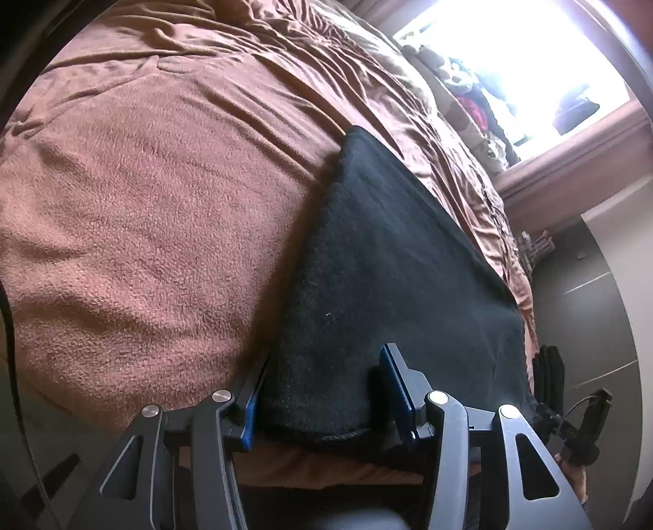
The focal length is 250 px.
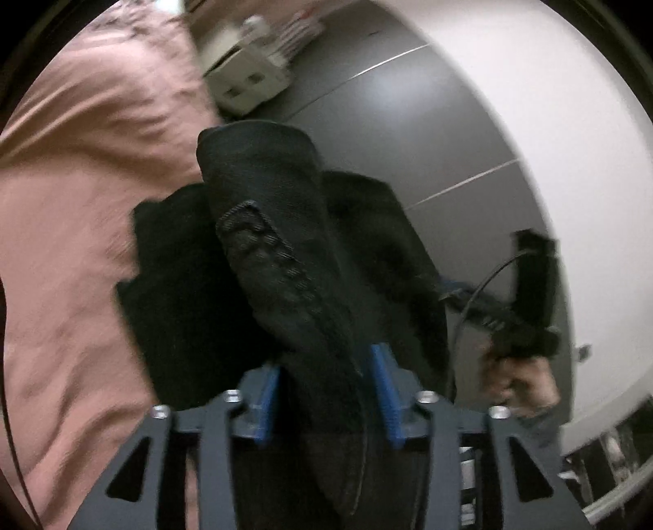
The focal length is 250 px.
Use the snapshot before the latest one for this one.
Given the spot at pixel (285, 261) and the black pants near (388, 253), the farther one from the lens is the black pants near (388, 253).
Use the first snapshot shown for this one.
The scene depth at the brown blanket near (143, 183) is 10.3 cm.
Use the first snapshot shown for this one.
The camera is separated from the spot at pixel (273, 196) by 16.5 cm.
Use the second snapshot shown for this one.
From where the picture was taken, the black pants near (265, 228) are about 10.2 cm away.
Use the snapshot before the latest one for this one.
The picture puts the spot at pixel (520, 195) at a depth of 134.0 cm.
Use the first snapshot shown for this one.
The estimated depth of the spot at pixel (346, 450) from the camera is 10.0 cm.
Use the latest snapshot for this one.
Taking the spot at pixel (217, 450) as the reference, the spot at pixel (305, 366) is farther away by 4.3 cm.
